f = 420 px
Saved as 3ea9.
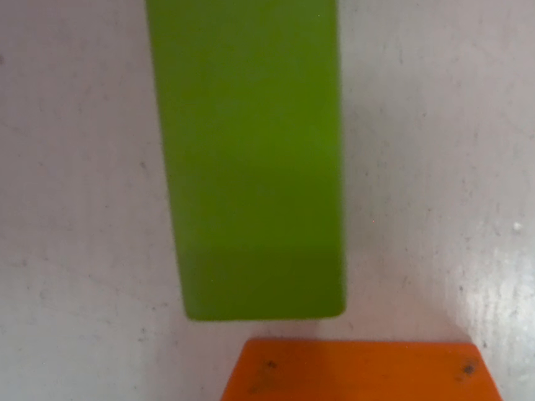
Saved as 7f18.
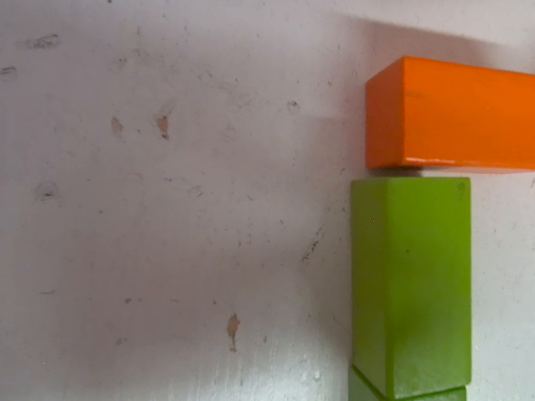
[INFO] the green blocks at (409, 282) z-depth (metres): 0.114
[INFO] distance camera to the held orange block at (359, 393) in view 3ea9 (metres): 0.087
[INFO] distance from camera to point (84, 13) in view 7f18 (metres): 0.131
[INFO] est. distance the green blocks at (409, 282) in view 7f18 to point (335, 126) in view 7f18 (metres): 0.056
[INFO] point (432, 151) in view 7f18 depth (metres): 0.115
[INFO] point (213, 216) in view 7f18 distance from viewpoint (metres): 0.136
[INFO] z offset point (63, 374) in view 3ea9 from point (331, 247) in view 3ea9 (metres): 0.052
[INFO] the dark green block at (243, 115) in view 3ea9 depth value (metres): 0.069
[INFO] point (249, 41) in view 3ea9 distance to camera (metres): 0.066
